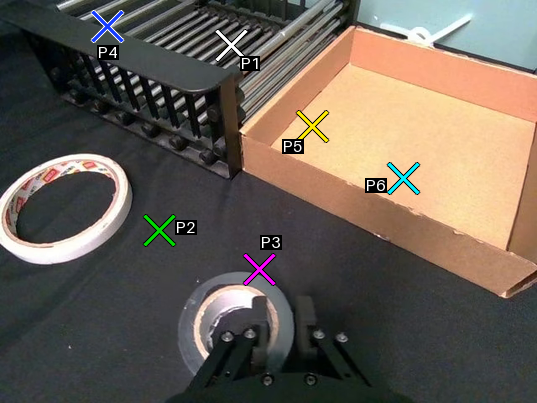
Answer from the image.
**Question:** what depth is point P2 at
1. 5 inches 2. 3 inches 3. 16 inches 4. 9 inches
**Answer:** 4.

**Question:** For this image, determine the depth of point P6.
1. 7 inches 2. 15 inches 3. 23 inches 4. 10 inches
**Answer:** 4.

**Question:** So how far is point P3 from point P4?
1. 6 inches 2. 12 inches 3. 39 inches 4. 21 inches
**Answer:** 2.

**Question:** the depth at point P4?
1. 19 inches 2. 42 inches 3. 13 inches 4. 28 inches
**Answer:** 3.

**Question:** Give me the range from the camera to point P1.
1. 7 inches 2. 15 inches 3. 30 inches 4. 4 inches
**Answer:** 2.

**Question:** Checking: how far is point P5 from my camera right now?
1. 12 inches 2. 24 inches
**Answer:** 1.

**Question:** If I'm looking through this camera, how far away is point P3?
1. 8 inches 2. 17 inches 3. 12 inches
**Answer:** 1.

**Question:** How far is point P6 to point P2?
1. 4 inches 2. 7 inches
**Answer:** 2.

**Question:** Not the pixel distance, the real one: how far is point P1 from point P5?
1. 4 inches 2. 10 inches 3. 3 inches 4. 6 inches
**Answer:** 4.

